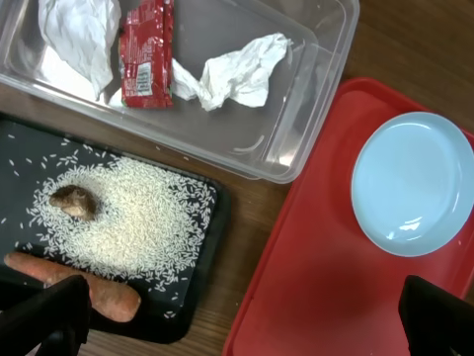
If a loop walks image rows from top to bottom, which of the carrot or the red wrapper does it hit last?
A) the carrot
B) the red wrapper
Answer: A)
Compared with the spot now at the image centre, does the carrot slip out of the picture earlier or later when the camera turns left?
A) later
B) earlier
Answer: A)
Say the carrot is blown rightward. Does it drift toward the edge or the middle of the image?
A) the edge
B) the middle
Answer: B)
